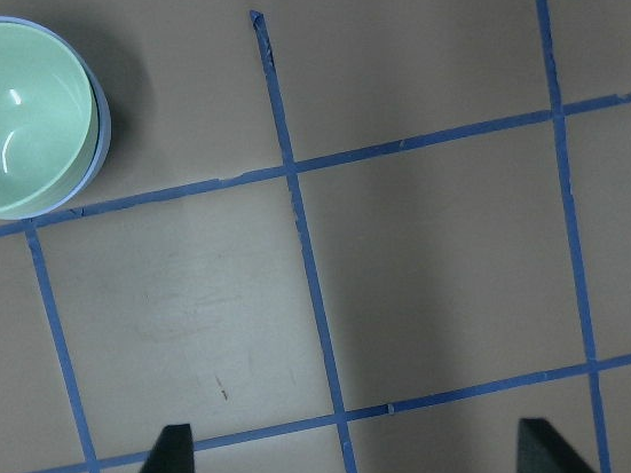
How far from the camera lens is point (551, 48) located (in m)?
0.457

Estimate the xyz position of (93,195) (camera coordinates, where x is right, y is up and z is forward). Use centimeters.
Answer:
(-19.6, 3.6, 46.6)

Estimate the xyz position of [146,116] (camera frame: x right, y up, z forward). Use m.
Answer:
(-0.147, 0.104, 0.459)

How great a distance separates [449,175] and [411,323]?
13.8cm

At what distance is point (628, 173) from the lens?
469 mm

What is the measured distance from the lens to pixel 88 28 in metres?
0.450

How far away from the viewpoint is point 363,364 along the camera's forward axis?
489 mm

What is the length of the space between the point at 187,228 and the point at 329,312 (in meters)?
0.148

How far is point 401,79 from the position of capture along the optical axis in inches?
18.08

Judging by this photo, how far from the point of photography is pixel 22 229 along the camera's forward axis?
1.537ft

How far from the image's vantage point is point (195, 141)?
46.2 cm

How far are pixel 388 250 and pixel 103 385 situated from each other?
290mm

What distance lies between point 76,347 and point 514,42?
18.66 inches

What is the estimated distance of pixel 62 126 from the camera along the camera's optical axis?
1.488ft

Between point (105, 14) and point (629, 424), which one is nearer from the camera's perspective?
point (105, 14)

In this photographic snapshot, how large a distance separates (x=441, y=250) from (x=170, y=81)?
11.04 inches

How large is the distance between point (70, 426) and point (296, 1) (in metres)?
0.434

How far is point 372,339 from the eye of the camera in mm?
486

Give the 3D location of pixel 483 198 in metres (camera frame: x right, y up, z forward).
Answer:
(0.150, 0.034, 0.472)
